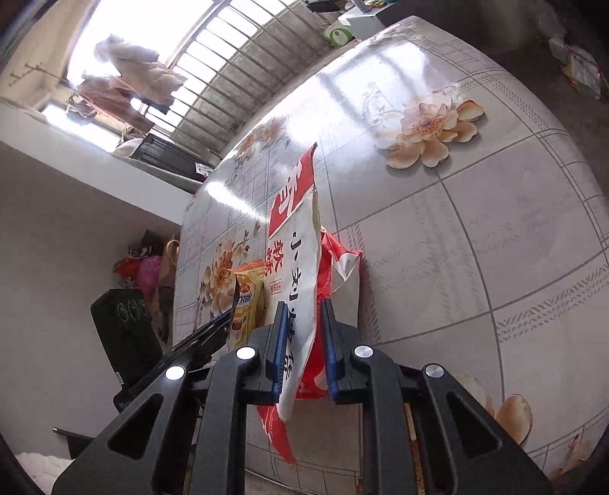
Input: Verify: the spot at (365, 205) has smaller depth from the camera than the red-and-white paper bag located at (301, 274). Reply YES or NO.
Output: NO.
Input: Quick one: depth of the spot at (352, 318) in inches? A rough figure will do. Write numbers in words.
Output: Seven inches.
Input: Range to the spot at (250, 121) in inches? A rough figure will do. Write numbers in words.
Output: Eighty-one inches.
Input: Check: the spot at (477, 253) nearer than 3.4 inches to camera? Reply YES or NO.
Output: NO.
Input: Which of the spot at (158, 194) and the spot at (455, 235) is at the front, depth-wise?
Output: The spot at (455, 235).
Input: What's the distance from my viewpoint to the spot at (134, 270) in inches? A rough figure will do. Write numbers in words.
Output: Forty-four inches.
